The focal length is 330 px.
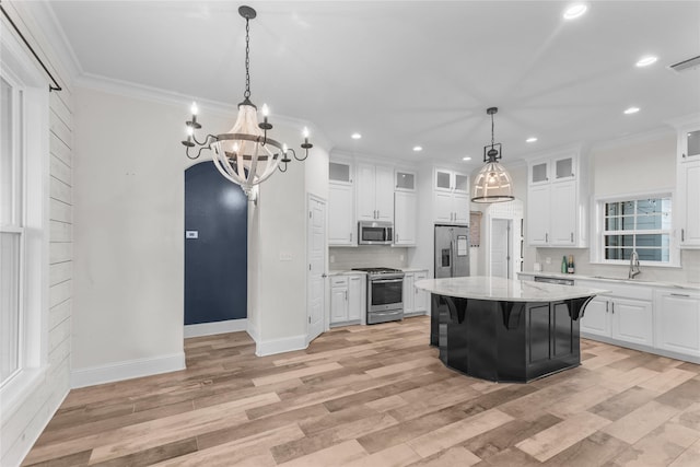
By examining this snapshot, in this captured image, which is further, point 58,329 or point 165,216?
point 165,216

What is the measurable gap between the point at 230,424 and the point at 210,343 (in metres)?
2.13

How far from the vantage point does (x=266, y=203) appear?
395 cm

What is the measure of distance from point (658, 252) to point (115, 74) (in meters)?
6.75

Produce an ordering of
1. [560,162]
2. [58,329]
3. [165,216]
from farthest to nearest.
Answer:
[560,162] → [165,216] → [58,329]

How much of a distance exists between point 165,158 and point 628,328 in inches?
229

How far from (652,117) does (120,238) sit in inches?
239

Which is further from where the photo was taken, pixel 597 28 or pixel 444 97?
pixel 444 97

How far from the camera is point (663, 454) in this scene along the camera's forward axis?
6.95ft

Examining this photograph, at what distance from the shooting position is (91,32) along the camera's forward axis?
96.3 inches

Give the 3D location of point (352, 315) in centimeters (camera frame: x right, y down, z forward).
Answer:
(4, 132, 535)

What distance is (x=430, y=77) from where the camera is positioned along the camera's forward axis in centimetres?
308

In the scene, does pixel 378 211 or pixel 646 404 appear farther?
pixel 378 211

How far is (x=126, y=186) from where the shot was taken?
324 cm

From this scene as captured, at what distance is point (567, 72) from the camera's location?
9.72 ft

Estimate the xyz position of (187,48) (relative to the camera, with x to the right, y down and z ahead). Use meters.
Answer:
(-1.28, -1.45, 2.62)

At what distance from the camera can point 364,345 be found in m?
4.34

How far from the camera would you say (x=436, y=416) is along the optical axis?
2.56 m

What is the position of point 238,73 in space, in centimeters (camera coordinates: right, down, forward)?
(-100, -144, 301)

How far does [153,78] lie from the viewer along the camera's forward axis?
10.1ft

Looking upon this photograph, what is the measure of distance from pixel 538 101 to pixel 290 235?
3161mm

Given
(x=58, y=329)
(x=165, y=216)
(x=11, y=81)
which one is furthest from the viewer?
(x=165, y=216)

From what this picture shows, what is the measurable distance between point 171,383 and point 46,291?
135 cm
